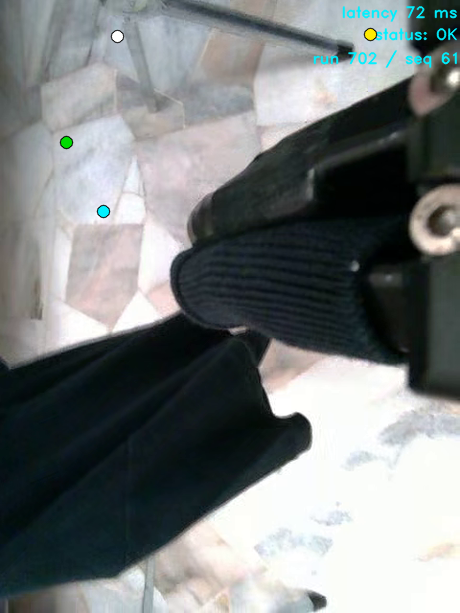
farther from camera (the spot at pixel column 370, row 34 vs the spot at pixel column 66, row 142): The spot at pixel column 66, row 142
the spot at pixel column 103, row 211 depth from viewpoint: 1045 millimeters
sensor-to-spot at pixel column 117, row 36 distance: 956 millimeters
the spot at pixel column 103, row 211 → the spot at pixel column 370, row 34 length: 725 millimeters
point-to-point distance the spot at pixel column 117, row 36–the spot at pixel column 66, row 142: 301 millimeters
